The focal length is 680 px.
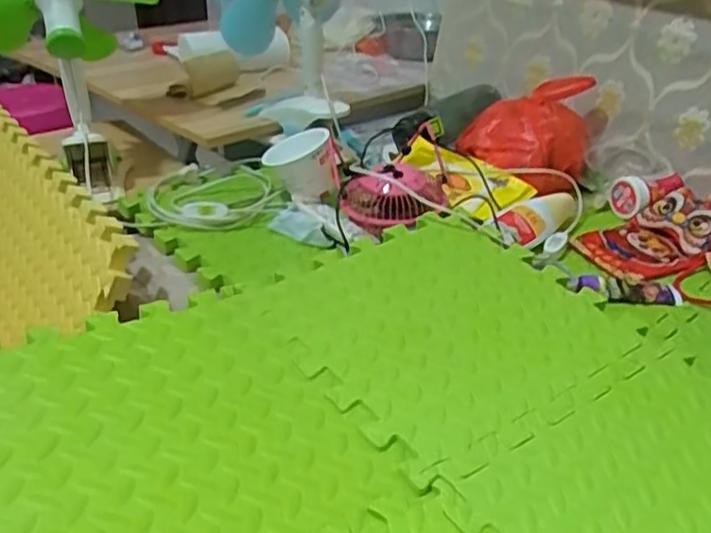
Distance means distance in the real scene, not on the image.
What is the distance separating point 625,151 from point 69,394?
2.595ft

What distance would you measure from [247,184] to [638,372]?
0.557m

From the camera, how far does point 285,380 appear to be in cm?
55.9

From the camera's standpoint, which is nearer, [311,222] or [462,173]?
[311,222]

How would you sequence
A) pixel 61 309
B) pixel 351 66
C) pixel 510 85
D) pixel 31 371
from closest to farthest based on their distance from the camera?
pixel 31 371, pixel 61 309, pixel 510 85, pixel 351 66

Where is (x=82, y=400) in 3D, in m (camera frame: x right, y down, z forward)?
(-0.205, 0.100, 0.509)

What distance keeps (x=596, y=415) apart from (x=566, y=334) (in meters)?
0.100

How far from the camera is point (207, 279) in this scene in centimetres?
73.5

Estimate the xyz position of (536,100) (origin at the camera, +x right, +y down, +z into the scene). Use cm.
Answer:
(25.0, -22.9, 93.7)

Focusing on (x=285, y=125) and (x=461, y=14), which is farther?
(x=461, y=14)

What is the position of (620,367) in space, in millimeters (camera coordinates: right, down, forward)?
(230, 87, 588)

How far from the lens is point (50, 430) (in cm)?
47.9

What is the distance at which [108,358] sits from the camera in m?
0.552

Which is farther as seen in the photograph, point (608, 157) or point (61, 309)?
point (608, 157)

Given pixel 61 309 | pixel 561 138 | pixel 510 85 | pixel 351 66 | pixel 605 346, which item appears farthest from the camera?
pixel 351 66

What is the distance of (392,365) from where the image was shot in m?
0.581

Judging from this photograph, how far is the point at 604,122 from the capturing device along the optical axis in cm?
98.2

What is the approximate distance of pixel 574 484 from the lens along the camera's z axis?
19.00 inches

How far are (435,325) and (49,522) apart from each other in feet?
1.158

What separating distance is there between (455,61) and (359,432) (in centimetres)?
76.9

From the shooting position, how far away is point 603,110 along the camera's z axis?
97.9 centimetres

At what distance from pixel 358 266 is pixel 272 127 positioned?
1.129 ft

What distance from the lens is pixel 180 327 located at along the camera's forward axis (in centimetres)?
60.2
